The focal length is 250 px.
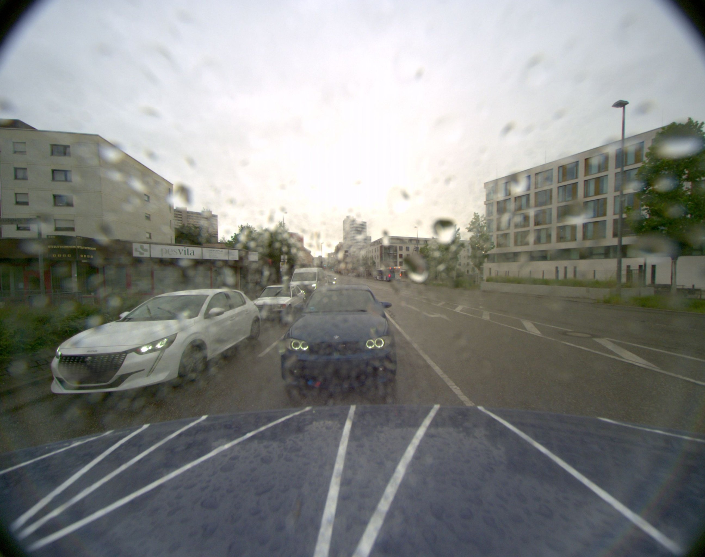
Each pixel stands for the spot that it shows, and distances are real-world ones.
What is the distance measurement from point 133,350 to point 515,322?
32.6ft

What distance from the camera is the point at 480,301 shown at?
1487cm

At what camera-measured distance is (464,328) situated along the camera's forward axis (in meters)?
7.74

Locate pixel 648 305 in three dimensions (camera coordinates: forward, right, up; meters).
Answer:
(10.58, 12.57, -1.02)

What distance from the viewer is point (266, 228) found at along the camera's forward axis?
53057 mm

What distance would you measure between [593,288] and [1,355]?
854 inches

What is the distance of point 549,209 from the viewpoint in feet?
139

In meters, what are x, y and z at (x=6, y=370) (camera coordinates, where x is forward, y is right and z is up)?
(4.17, -5.86, -1.50)

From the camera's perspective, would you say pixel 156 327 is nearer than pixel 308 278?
Yes

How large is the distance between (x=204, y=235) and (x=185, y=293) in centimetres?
5823

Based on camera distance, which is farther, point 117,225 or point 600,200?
point 600,200

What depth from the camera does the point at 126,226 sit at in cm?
3155

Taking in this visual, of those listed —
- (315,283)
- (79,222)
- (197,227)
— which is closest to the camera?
(315,283)

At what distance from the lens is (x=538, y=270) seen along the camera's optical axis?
43659 millimetres

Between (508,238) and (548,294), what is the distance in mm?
37417

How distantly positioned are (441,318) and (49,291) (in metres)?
22.2

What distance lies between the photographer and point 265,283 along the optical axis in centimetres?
4052

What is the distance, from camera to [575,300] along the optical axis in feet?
47.0

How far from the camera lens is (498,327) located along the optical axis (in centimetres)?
770

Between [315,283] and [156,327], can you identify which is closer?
[156,327]

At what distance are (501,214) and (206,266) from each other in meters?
51.3

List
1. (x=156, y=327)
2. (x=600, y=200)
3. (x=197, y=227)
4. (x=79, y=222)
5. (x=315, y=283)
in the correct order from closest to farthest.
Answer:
(x=156, y=327) < (x=315, y=283) < (x=79, y=222) < (x=600, y=200) < (x=197, y=227)

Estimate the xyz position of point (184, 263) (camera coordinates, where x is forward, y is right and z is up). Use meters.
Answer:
(18.11, -12.38, 1.32)
